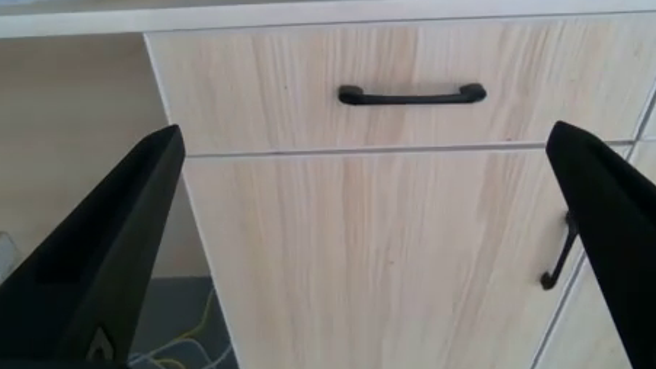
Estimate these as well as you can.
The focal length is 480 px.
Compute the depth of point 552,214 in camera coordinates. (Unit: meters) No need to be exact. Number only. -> 0.54
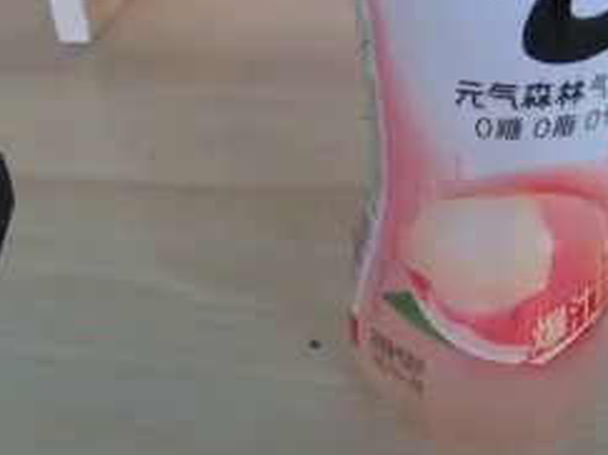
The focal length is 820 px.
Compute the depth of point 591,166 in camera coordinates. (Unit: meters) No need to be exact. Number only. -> 0.16
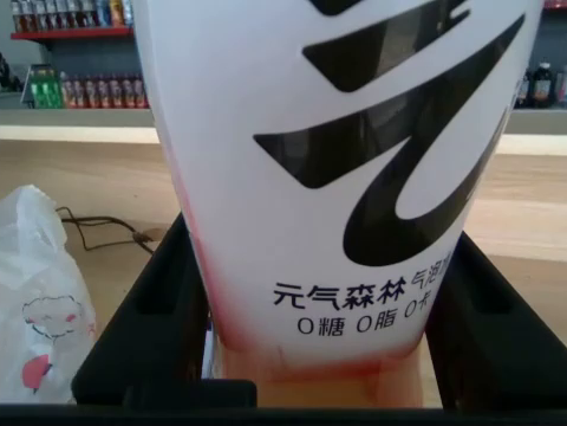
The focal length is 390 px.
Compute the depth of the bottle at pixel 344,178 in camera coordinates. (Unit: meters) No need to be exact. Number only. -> 0.06
